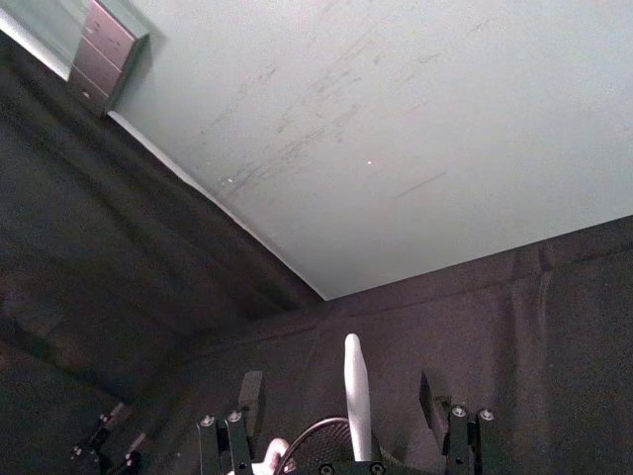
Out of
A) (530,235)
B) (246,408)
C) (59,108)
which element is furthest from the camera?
(59,108)

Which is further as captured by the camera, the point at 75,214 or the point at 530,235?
the point at 75,214

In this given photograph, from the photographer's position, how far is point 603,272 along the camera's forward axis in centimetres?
29.8

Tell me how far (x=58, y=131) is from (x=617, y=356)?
1028 mm

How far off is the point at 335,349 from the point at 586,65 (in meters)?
0.502

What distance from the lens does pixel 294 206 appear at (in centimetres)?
91.1

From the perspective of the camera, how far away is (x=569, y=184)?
0.641 meters

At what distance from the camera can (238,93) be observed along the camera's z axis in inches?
29.32

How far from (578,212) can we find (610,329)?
48.5 cm

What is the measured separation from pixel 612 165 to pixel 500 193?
0.538ft

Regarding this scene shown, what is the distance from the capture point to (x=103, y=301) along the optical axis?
0.896m

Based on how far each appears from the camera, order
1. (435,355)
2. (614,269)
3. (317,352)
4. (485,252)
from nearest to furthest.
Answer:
(614,269)
(435,355)
(317,352)
(485,252)

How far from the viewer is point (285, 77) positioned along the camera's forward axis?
2.254 ft

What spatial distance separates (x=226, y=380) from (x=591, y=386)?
1.687ft

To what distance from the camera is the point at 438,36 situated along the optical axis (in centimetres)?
55.6

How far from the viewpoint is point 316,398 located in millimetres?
444

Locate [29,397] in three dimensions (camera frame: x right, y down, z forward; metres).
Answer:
(-0.584, 0.324, 0.786)

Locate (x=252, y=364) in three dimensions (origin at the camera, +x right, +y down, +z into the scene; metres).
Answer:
(-0.098, 0.196, 0.604)

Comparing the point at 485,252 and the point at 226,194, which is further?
the point at 226,194

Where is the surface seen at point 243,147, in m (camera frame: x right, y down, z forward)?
(-0.155, -0.195, 0.839)

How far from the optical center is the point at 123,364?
0.905 metres

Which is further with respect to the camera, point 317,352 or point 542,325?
point 317,352

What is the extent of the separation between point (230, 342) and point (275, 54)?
0.521 metres
